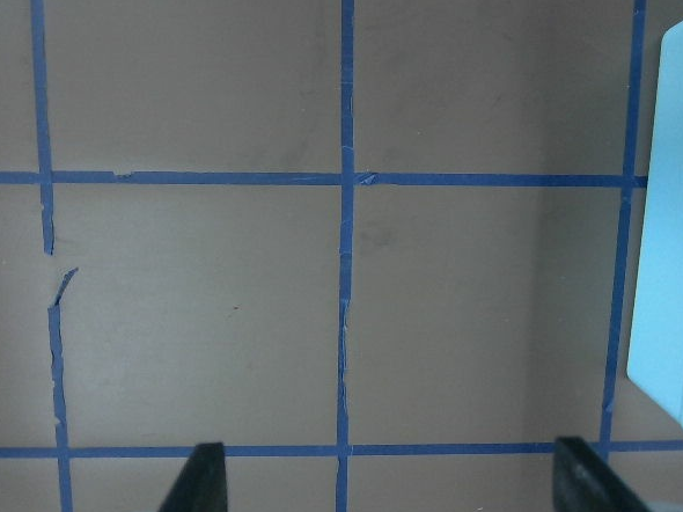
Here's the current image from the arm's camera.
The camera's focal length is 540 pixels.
the surface at (263, 267) depth value = 45.6 cm
the surface at (6, 155) depth value = 43.8 cm
the surface at (581, 264) depth value = 46.2 cm
the surface at (219, 63) depth value = 43.0 cm
the surface at (455, 239) depth value = 45.6 cm
the surface at (205, 326) depth value = 46.3 cm
